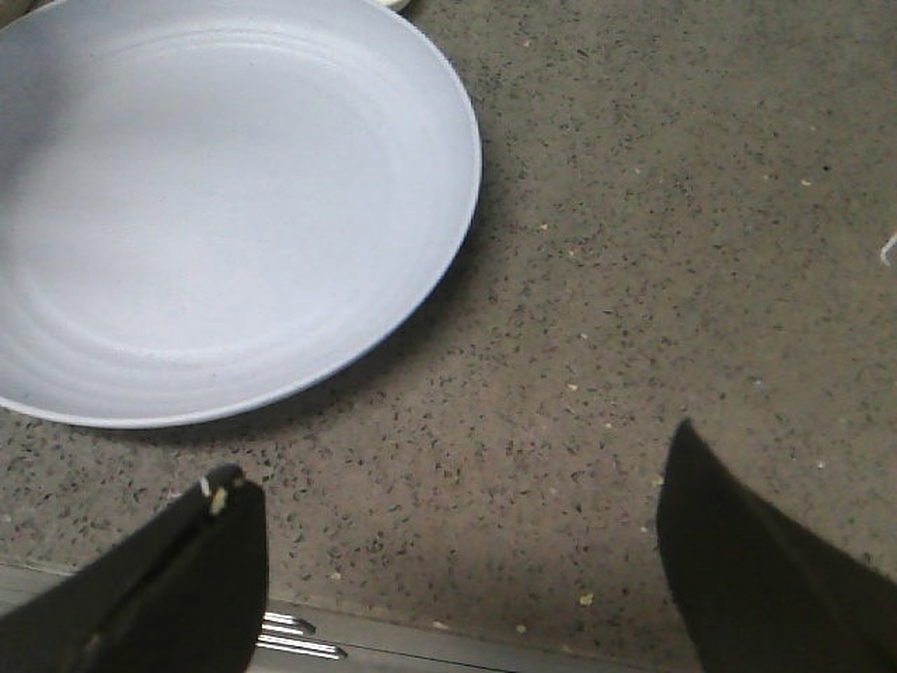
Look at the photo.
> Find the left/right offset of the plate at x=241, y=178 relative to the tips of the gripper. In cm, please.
left 9.2
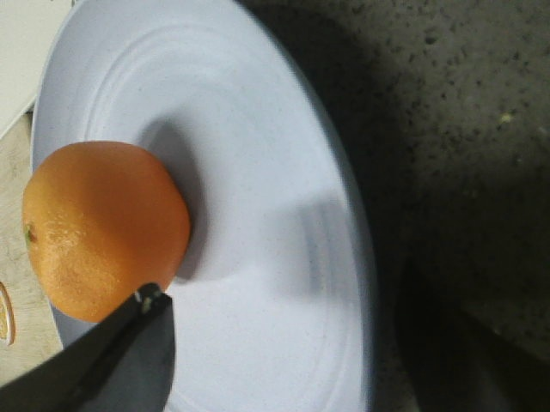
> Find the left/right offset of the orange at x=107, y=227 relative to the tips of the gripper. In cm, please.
left 6.2
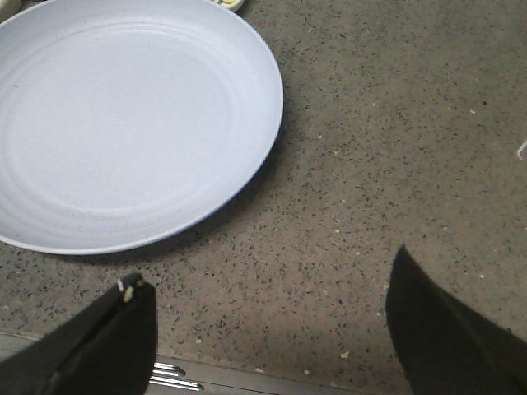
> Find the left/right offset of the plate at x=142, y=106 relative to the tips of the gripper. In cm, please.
left 9.3
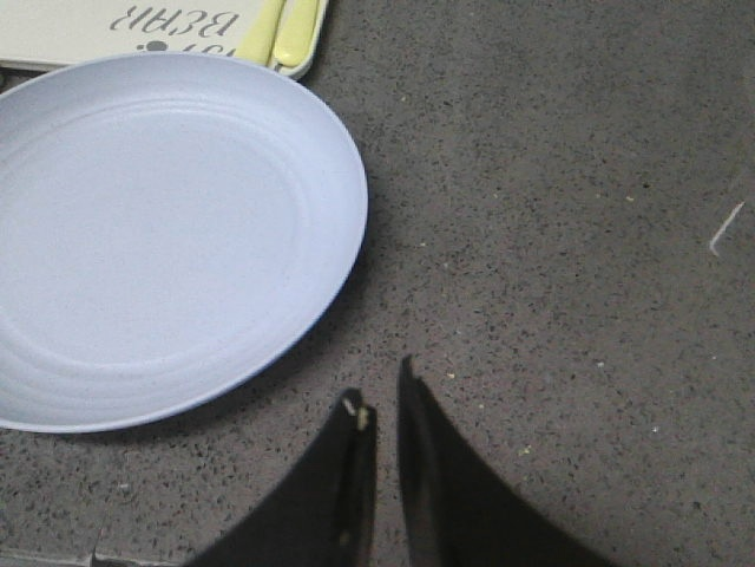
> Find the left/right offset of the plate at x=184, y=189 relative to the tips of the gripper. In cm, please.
left 10.9
